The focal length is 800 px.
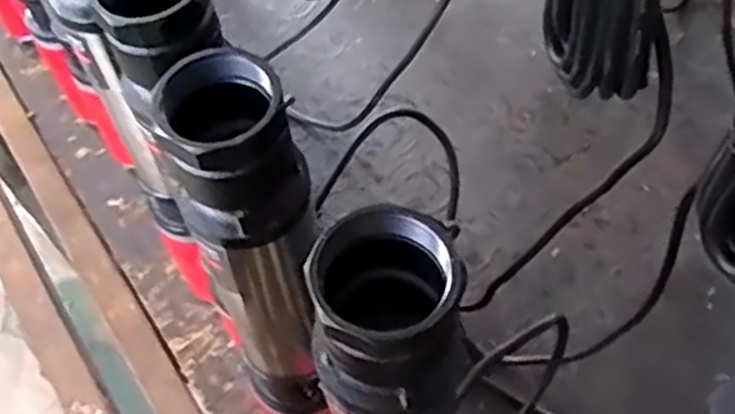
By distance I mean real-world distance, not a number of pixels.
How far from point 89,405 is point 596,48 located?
54.7 centimetres

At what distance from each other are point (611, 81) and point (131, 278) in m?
0.54

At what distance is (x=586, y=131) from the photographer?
87.0 cm

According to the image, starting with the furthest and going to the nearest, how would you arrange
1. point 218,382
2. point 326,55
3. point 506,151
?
1. point 326,55
2. point 506,151
3. point 218,382

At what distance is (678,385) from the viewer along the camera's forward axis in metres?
0.72

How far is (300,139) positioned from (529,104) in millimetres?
261

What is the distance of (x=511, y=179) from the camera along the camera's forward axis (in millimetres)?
852

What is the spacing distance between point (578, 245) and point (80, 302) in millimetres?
1144

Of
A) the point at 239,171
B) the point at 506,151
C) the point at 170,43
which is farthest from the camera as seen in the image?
the point at 506,151

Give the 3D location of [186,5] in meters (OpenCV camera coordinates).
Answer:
(-0.084, -0.093, 0.368)

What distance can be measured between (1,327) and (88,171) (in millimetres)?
900

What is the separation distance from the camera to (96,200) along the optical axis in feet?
2.75

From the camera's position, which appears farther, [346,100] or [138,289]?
[346,100]

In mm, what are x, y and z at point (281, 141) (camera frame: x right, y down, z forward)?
(-37, -28, 344)

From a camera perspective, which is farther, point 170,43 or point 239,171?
point 170,43

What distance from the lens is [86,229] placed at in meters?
0.79

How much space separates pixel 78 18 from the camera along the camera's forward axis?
46.2cm

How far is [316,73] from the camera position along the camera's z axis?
3.005 feet

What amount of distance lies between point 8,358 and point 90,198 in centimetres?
88.5

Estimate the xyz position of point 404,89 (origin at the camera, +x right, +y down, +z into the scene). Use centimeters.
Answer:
(4.1, -13.0, 88.6)

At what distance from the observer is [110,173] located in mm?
845

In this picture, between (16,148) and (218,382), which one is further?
(16,148)

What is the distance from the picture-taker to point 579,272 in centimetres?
77.2
